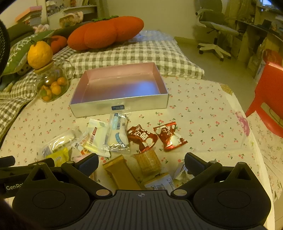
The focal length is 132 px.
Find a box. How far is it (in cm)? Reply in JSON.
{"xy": [120, 88], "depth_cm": 40.2}
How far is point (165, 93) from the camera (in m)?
0.305
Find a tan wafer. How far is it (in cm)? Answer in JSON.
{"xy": [120, 172], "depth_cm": 21.9}
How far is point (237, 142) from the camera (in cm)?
25.9
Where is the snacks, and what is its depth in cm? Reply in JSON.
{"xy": [123, 141], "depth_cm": 24.1}
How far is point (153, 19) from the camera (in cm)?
165.7
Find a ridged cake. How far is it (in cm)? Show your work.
Location: (147, 161)
Opposite edges: (139, 167), (158, 157)
Apparent size = sqrt((158 - 139)^2 + (167 - 157)^2) = 21 px
Real size ≈ 3.6 cm
Depth = focal length * real size / apparent size = 132 * 3.6 / 21 = 22.6 cm
